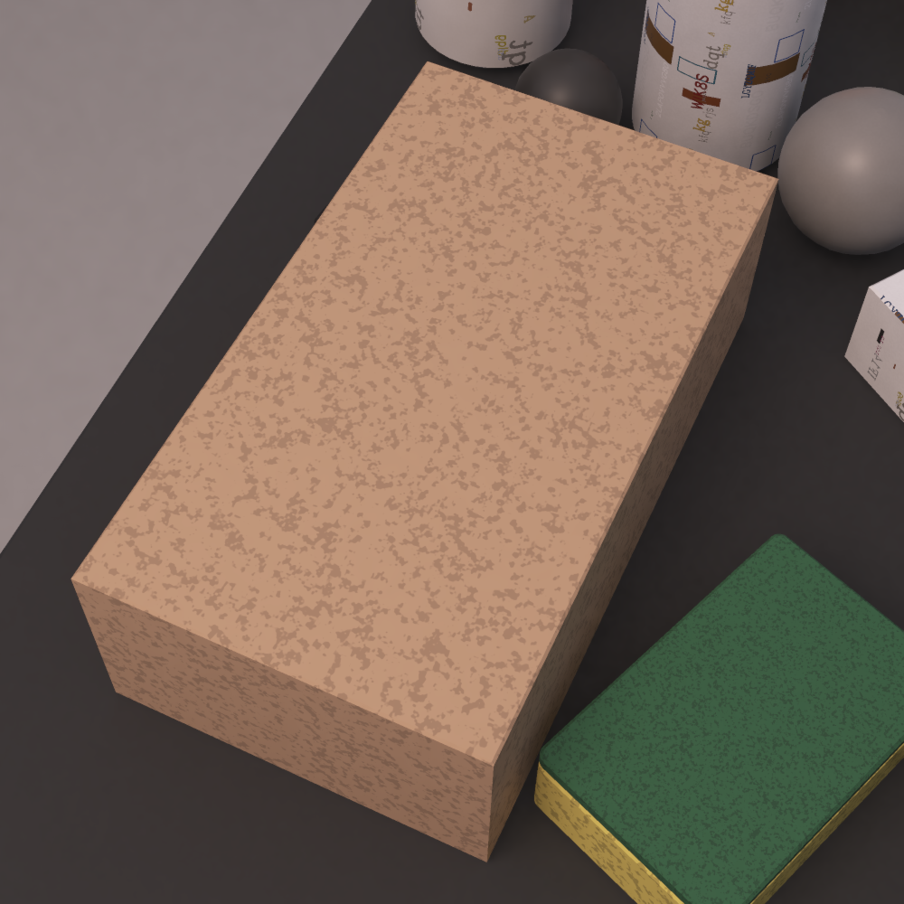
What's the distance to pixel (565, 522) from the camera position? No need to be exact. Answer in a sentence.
Relative to the camera, pixel (565, 522) sits at a depth of 0.42 m.
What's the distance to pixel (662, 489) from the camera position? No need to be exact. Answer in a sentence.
Relative to the camera, pixel (662, 489) sits at a depth of 0.51 m.
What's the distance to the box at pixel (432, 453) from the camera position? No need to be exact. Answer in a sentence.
Relative to the camera, the box at pixel (432, 453) sits at a depth of 0.44 m.
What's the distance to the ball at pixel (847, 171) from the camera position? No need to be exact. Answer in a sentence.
Relative to the camera, the ball at pixel (847, 171) sits at a depth of 0.53 m.
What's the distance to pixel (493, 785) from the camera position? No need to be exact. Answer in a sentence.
Relative to the camera, pixel (493, 785) sits at a depth of 0.40 m.
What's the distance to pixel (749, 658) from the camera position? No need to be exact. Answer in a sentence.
Relative to the camera, pixel (749, 658) sits at a depth of 0.44 m.
